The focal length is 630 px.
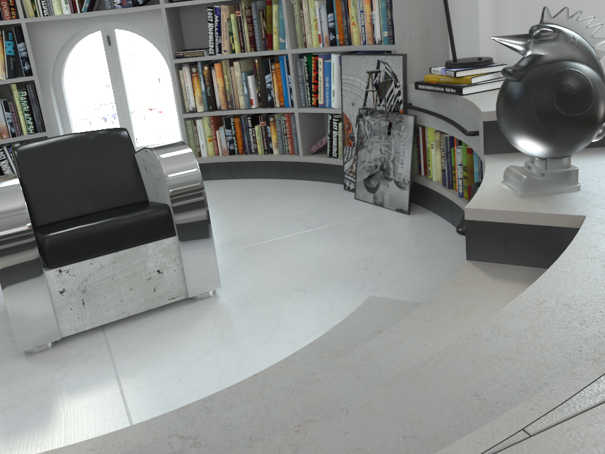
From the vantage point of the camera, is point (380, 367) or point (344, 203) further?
point (344, 203)

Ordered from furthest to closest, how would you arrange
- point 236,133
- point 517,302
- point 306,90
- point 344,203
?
point 236,133, point 306,90, point 344,203, point 517,302

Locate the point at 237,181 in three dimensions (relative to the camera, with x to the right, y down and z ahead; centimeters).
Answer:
(-47, -33, 456)

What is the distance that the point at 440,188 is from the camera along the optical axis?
10.9 feet

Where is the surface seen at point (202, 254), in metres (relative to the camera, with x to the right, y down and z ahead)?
(-0.42, 0.12, 2.66)

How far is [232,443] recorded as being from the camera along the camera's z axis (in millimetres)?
1264

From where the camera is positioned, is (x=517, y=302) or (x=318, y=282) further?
(x=318, y=282)

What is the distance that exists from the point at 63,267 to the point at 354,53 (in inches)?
88.6

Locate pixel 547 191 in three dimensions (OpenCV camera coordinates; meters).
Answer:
(0.76, -0.11, 1.91)

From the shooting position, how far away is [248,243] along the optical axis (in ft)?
10.9

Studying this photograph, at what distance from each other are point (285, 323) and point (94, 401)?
731 mm

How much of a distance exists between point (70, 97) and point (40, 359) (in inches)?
1047

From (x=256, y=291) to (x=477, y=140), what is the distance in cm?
115

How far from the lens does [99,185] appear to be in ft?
9.29

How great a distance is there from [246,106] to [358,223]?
1477 mm

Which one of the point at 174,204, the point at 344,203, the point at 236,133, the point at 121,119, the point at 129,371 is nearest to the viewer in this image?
the point at 129,371

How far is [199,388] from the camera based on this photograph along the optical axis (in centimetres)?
209

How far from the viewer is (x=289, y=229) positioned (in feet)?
11.4

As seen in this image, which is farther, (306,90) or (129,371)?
(306,90)

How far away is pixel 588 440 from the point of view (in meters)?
0.65

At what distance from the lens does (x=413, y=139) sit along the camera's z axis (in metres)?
3.35

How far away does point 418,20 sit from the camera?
341 cm

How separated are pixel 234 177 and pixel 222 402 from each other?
3.06 metres
